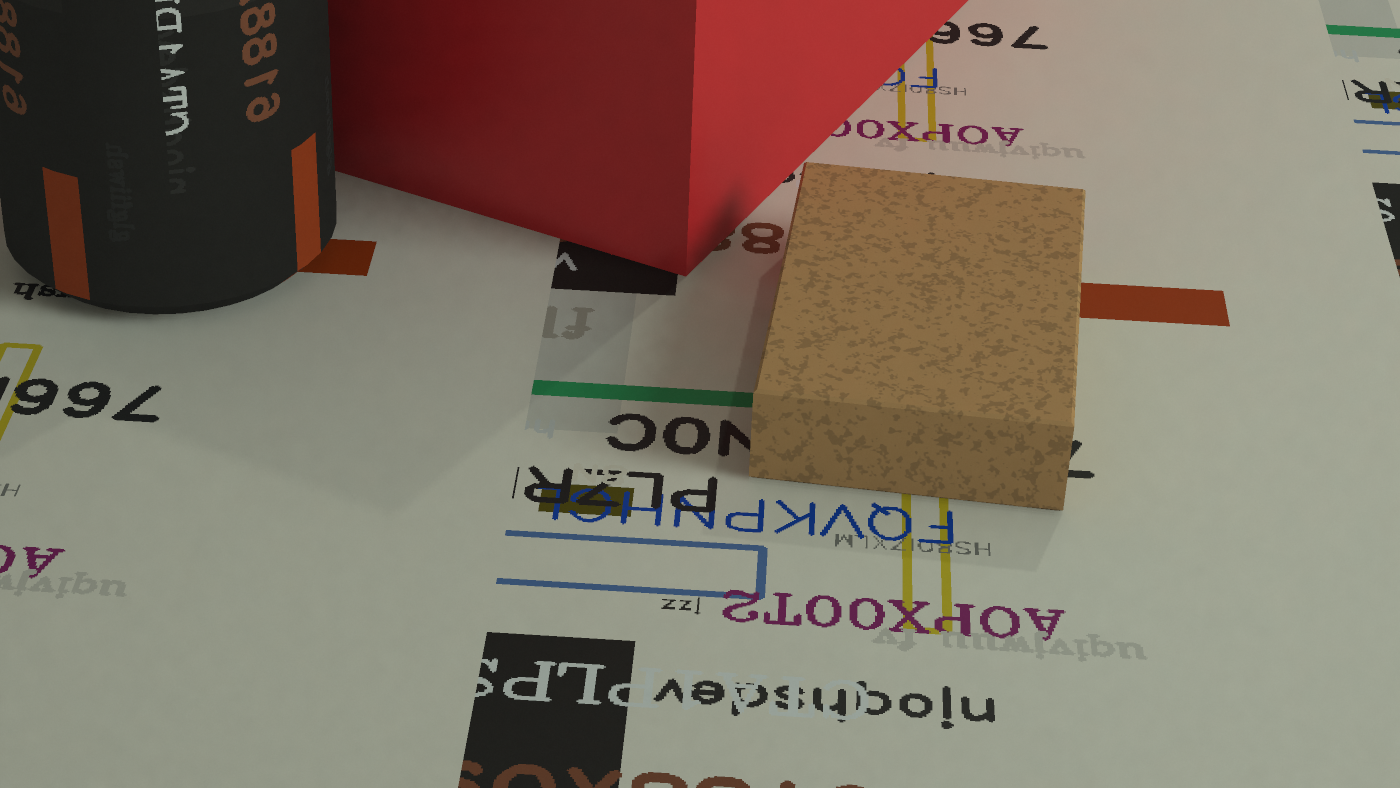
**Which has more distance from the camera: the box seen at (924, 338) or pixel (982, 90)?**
Pixel (982, 90)

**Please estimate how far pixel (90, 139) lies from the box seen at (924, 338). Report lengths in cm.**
21.0 cm

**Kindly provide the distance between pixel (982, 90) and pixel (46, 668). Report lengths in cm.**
36.0 cm

